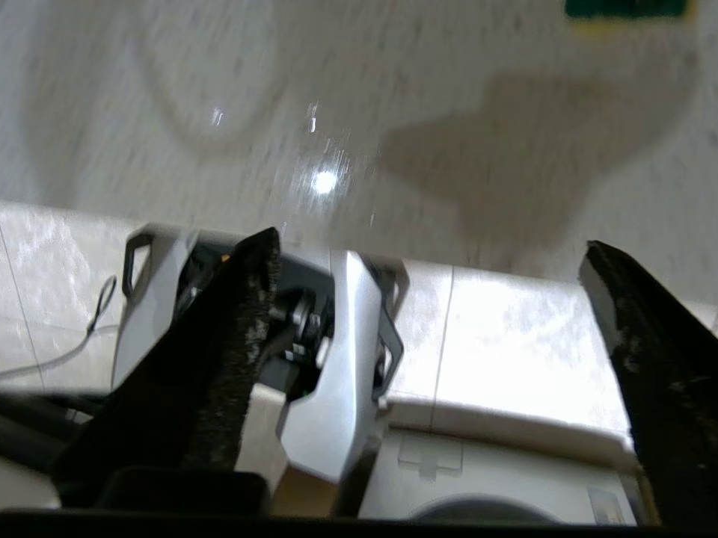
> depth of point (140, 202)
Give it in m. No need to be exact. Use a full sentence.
From the viewpoint of this photo, point (140, 202) is 0.21 m away.
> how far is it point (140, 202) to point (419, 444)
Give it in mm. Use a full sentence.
The distance of point (140, 202) from point (419, 444) is about 1170 mm.
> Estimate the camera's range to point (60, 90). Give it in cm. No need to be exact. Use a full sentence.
The camera is separated from point (60, 90) by 19 cm.
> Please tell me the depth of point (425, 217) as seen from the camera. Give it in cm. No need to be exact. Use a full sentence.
The z-distance from the camera to point (425, 217) is 18 cm.
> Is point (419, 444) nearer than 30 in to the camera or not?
nope
